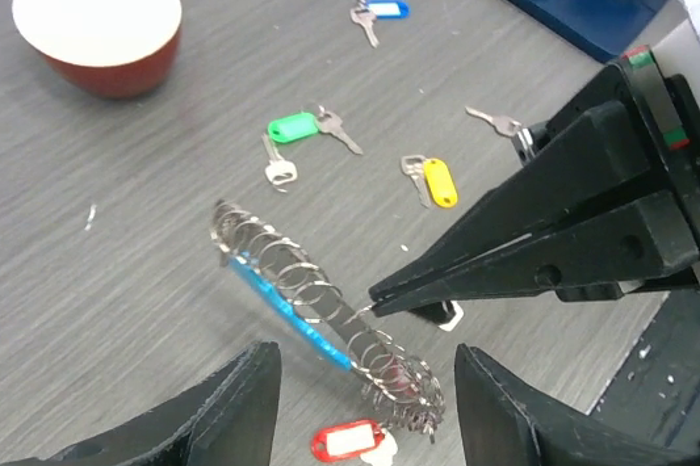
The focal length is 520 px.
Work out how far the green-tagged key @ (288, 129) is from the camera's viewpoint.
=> ~43.7 cm
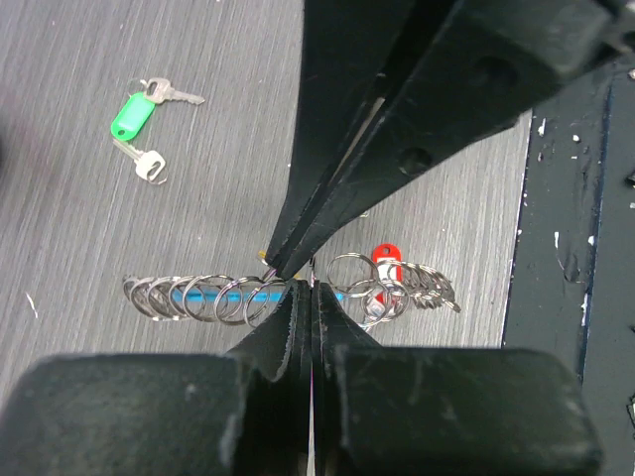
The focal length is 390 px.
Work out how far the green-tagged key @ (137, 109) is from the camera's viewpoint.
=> ~33.3 cm
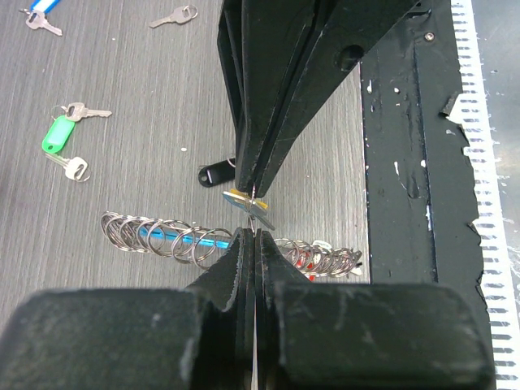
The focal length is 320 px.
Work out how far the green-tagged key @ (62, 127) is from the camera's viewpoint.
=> ~35.2 cm
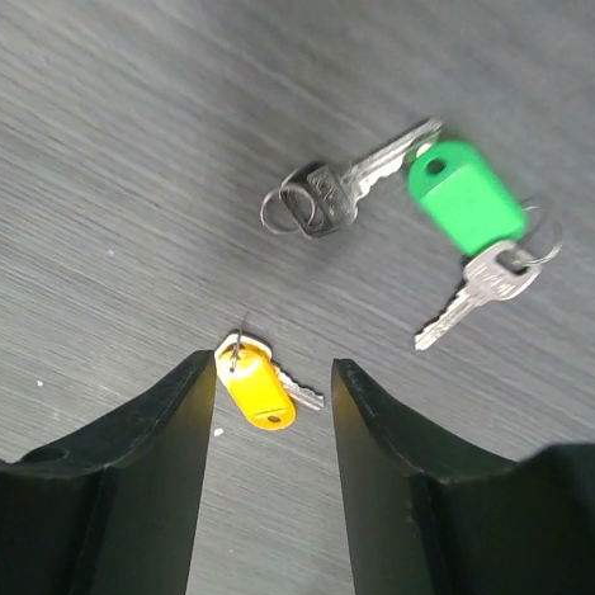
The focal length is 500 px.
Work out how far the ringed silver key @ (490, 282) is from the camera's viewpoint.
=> ~17.4 cm
